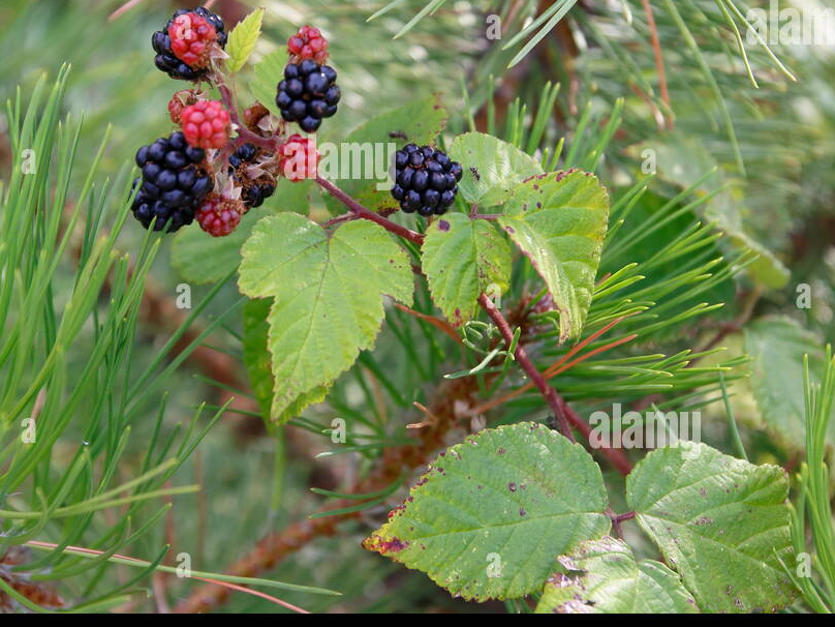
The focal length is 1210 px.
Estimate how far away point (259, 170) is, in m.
0.24
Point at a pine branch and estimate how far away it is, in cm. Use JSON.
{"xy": [345, 508], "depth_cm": 29.5}
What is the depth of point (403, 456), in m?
0.30
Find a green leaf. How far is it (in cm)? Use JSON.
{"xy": [497, 513], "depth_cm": 23.3}
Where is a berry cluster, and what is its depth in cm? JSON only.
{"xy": [264, 154], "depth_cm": 24.6}
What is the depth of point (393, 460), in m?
0.30
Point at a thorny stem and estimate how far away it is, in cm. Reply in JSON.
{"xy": [504, 330], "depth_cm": 24.8}
